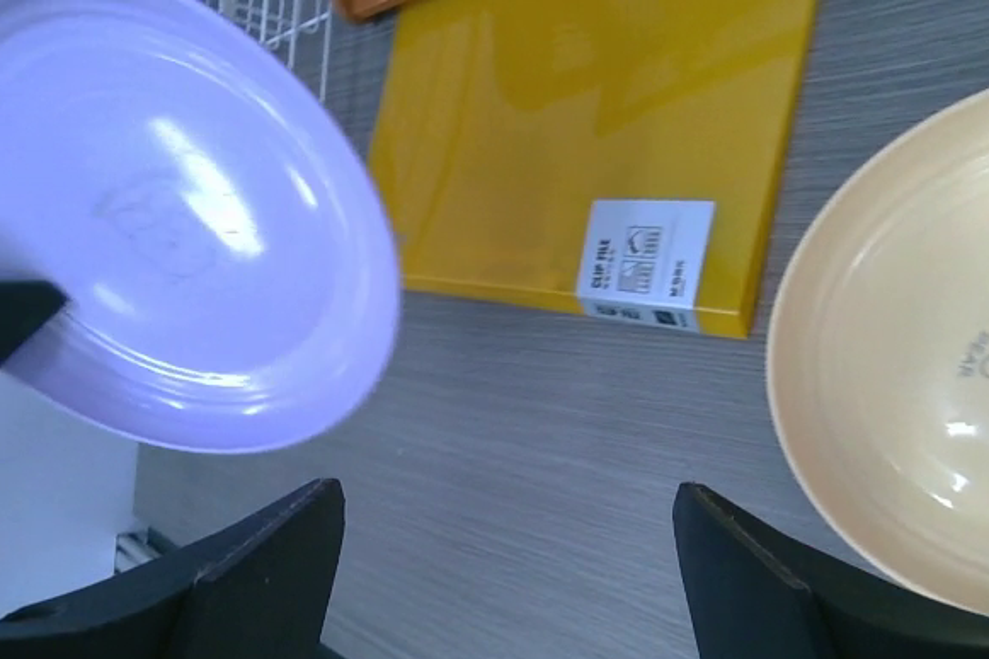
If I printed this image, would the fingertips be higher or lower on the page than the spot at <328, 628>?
Higher
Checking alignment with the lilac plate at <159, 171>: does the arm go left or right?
Left
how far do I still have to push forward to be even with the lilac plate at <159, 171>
147 millimeters
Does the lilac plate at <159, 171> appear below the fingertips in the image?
No
